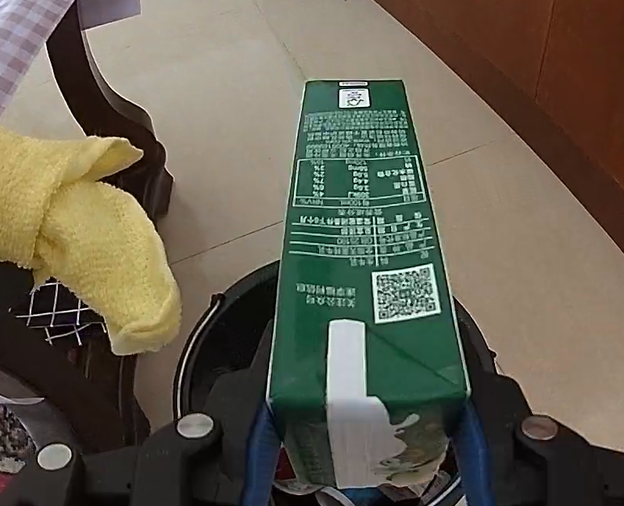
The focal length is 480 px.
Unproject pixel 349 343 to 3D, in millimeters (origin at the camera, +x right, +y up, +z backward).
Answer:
(7, -18, -93)

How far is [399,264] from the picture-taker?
0.105m

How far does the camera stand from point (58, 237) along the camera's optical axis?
0.459 ft

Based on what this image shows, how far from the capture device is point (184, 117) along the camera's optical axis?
94.4 cm

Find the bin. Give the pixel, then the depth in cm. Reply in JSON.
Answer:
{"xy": [202, 361], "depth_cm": 38.3}

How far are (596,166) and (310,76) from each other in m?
0.607

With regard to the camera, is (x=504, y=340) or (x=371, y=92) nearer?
(x=371, y=92)

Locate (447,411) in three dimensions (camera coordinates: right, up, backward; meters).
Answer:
(0.025, -0.031, -0.086)

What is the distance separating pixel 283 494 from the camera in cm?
44.6

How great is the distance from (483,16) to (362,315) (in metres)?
0.793

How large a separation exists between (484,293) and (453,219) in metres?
0.136

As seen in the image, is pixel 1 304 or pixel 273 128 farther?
pixel 273 128

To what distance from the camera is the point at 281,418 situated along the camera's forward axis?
3.52 inches

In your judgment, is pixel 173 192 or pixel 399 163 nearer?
pixel 399 163

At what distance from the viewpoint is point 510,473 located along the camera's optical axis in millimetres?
67

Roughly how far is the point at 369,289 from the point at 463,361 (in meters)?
0.025

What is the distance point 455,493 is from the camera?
0.925ft

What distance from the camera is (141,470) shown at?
6.7 centimetres
